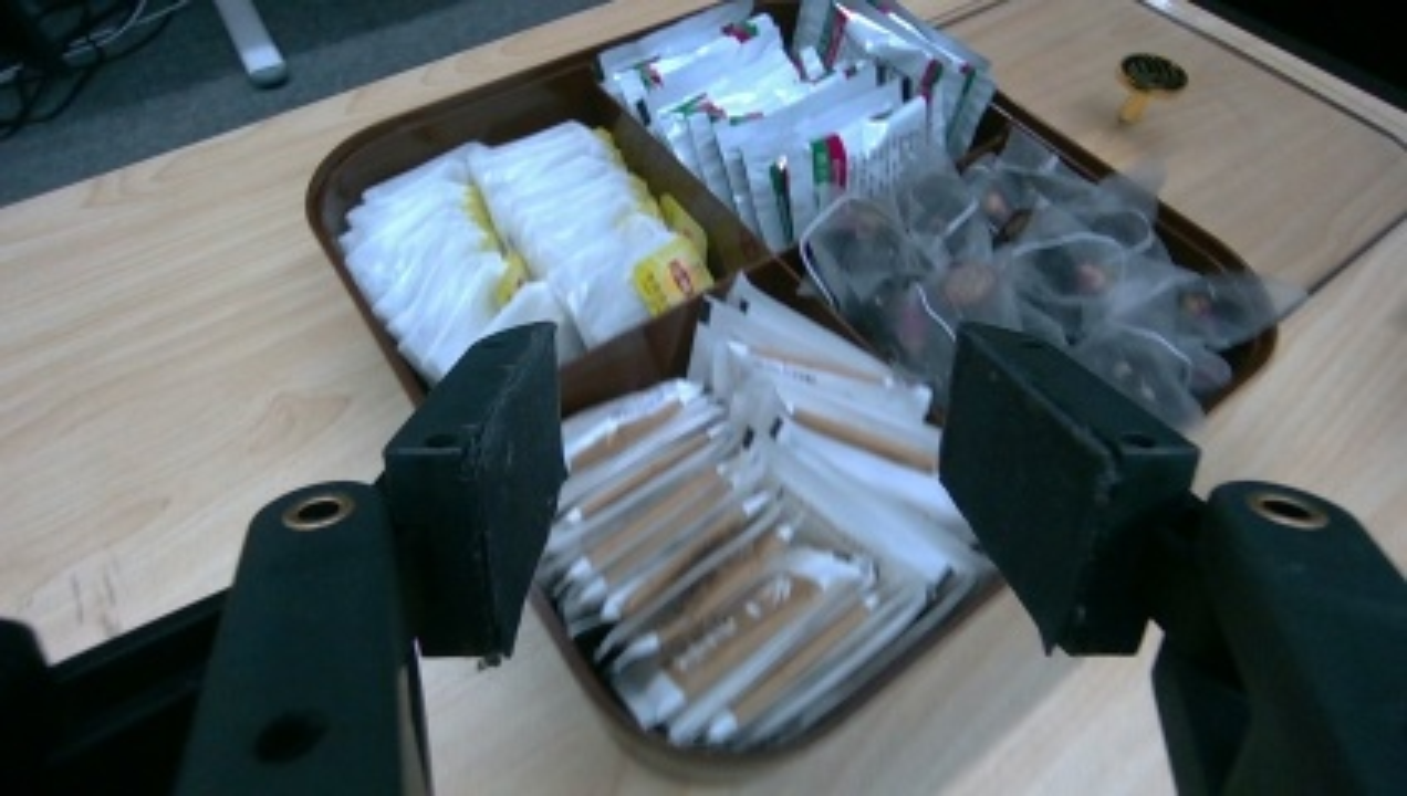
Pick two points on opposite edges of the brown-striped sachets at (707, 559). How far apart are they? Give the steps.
Actual size ≈ 12.1 cm
Endpoints: (591, 660), (916, 381)
Apparent size = √((916 − 591)² + (660 − 381)²) = 428 px
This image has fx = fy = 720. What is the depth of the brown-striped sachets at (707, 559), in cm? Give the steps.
Depth = focal length × actual size ÷ apparent size = 720 × 12.1 ÷ 428 = 20.4 cm
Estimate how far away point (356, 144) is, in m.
0.260
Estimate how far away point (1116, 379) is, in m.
0.215
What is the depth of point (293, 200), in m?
0.329
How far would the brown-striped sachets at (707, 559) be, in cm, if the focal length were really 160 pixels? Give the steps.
Depth = focal length × actual size ÷ apparent size = 160 × 12.1 ÷ 428 = 4.5 cm
